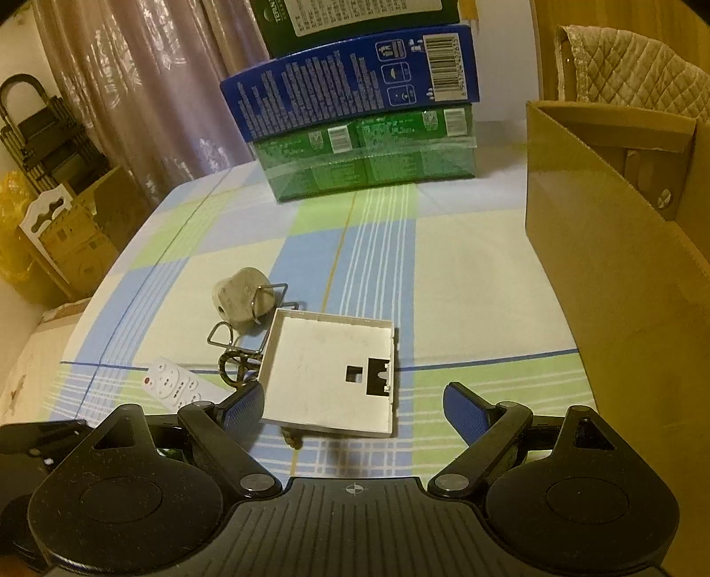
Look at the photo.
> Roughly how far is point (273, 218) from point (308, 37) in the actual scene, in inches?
~8.9 in
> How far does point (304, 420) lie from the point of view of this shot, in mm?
~193 mm
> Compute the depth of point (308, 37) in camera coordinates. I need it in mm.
~255 mm
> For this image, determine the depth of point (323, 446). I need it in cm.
~19.9 cm
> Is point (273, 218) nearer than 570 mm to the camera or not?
Yes
